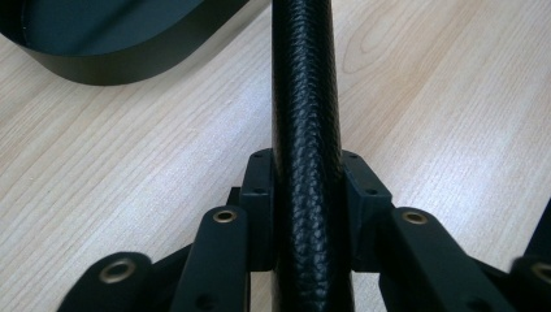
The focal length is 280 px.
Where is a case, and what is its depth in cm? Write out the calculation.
Position in the image: (306, 98)
Endpoints: (274, 156), (340, 155)
Apparent span = √((340 - 274)² + (156 - 155)²) = 66 px
Actual span ≈ 2.1 cm
Depth = focal length × actual span / apparent span = 280 × 2.1 / 66 = 8.9 cm
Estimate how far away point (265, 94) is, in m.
0.187
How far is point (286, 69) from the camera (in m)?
0.096
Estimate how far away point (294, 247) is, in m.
0.078
